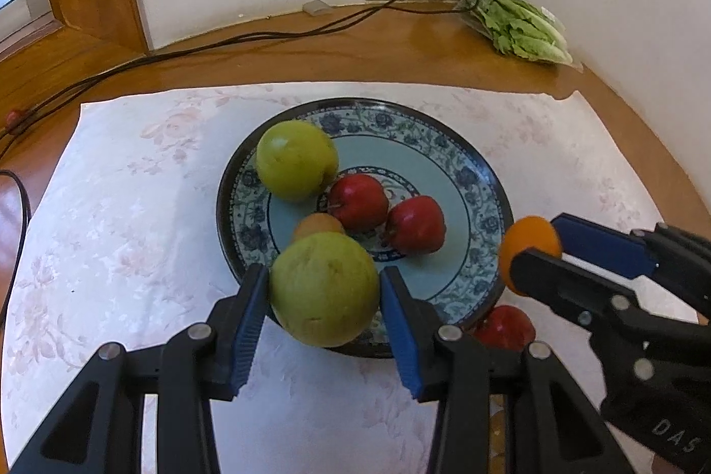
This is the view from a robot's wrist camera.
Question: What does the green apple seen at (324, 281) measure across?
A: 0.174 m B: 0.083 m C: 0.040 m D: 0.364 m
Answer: C

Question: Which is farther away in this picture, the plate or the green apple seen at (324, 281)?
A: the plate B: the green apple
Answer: A

